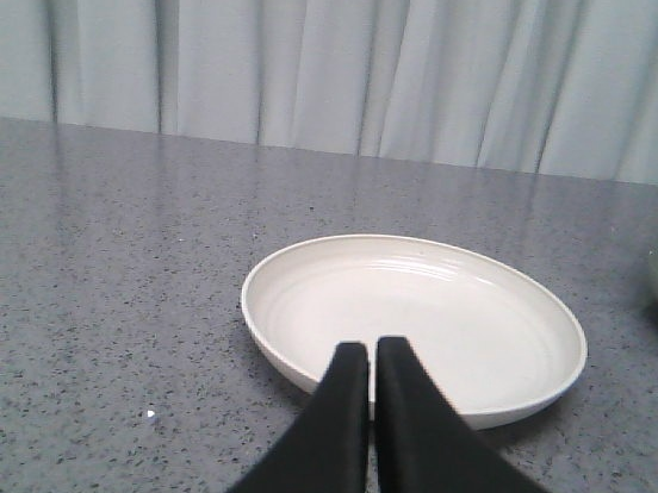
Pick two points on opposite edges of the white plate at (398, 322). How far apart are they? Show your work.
Physical size ≈ 19.1 cm
Opposite edges: (242, 288), (583, 363)
Apparent size = √((583 − 242)² + (363 − 288)²) = 349 px
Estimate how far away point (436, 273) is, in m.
0.42
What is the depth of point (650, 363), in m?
0.37
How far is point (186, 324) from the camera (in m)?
0.35
